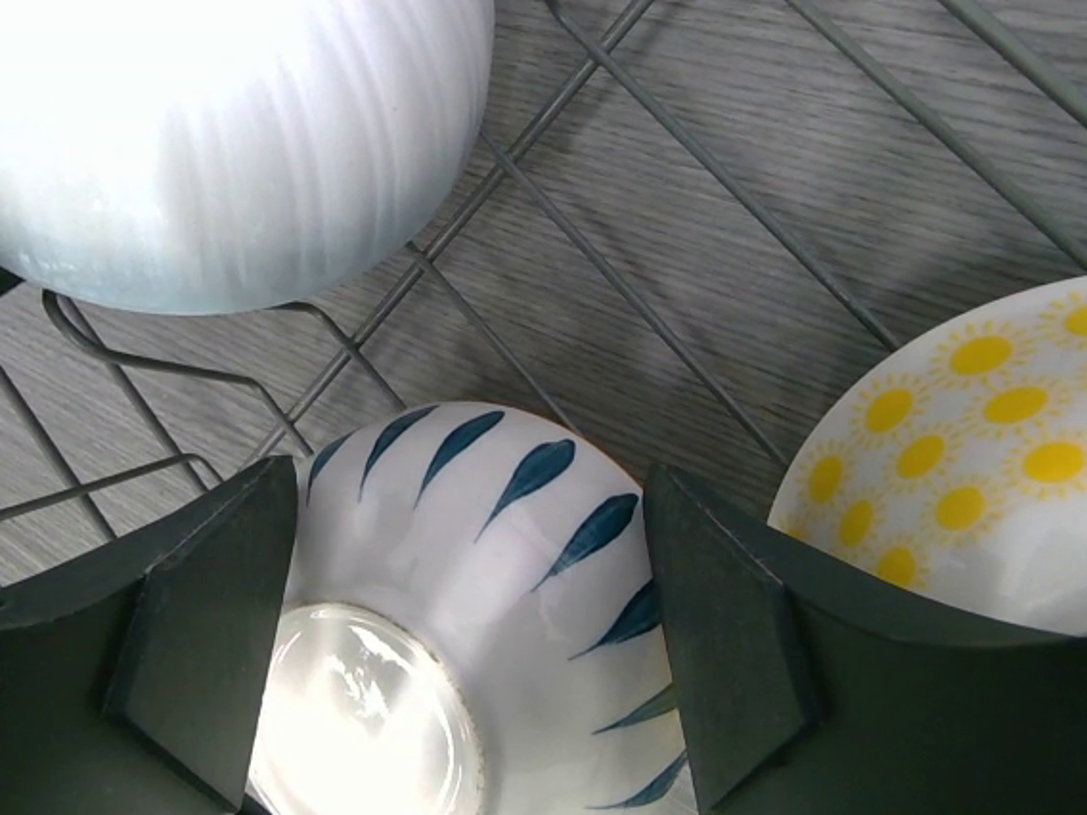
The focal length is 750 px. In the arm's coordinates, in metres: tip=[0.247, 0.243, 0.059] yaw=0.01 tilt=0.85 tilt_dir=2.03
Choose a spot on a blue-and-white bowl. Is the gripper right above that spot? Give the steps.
Blue-and-white bowl: pixel (471, 697)
Spot straight below the gripper: (471, 481)
Error right in the picture ~ 0.013 m
Error up in the picture ~ -0.030 m
Picture right, in the arm's axes = (cos(yaw), sin(yaw)) = (cos(0.01), sin(0.01)) = (1.000, 0.010)
Picture up, in the arm's axes = (-sin(yaw), cos(yaw)) = (-0.010, 1.000)
Move = error right * picture right + error up * picture up = 0.013 * (1.000, 0.010) + (-0.030) * (-0.010, 1.000) = (0.013, -0.030) m
New position = tip + move = (0.247, 0.243) + (0.013, -0.030) = (0.260, 0.213) m
Distance to move = sqrt(0.013**2 + (-0.030)**2) = 0.033 m
Lined up (within 0.02 m)? 0.033 >= 0.02, so no
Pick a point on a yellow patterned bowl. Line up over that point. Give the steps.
Yellow patterned bowl: pixel (999, 412)
Spot straight below the gripper: (471, 481)
Error right in the picture ~ 0.086 m
Error up in the picture ~ 0.022 m
Picture right, in the arm's axes = (cos(yaw), sin(yaw)) = (cos(0.01), sin(0.01)) = (1.000, 0.010)
Picture up, in the arm's axes = (-sin(yaw), cos(yaw)) = (-0.010, 1.000)
Move = error right * picture right + error up * picture up = 0.086 * (1.000, 0.010) + 0.022 * (-0.010, 1.000) = (0.086, 0.023) m
New position = tip + move = (0.247, 0.243) + (0.086, 0.023) = (0.333, 0.266) m
Distance to move = sqrt(0.086**2 + 0.023**2) = 0.089 m
Already lined up (within 0.02 m)? 0.089 >= 0.02, so no
